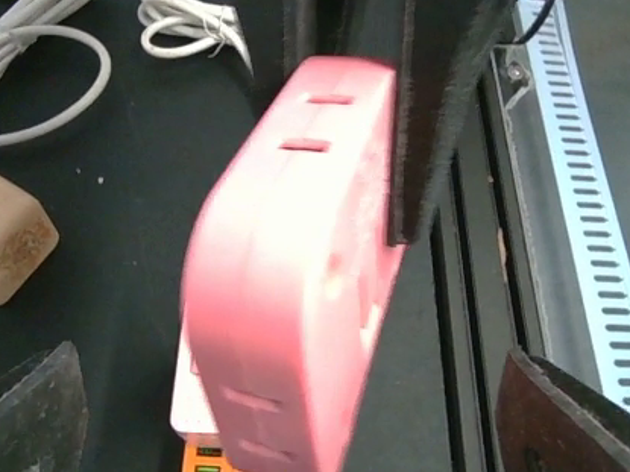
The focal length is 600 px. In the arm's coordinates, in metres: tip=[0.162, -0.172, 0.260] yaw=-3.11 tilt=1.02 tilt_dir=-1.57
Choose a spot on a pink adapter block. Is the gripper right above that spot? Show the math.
Pink adapter block: pixel (292, 267)
Going straight down, the gripper lands at: (293, 387)
Error right in the picture ≈ -0.002 m
Error up in the picture ≈ 0.006 m
Picture right, in the arm's axes = (cos(yaw), sin(yaw)) = (cos(-3.11), sin(-3.11)) = (-1.000, -0.032)
Picture up, in the arm's axes = (-sin(yaw), cos(yaw)) = (0.032, -1.000)
Move = error right × picture right + error up × picture up = -0.002 × (-1.000, -0.032) + 0.006 × (0.032, -1.000) = (0.002, -0.006) m
New position = tip + move = (0.162, -0.172) + (0.002, -0.006) = (0.164, -0.178) m
Distance to move = √(0.002² + (-0.006)²) = 0.006 m
Lined up (within 0.02 m)? 0.006 < 0.02, so yes
